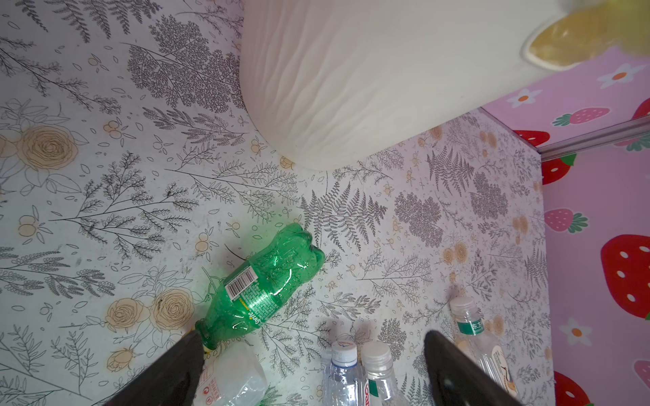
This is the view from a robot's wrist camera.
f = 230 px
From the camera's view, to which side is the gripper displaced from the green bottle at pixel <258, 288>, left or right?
Right
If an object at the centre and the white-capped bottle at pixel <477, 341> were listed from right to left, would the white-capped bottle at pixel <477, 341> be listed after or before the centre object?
Before
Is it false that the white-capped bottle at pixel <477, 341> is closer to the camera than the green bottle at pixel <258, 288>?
Yes
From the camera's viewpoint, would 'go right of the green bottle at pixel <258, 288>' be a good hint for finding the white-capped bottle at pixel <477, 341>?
Yes
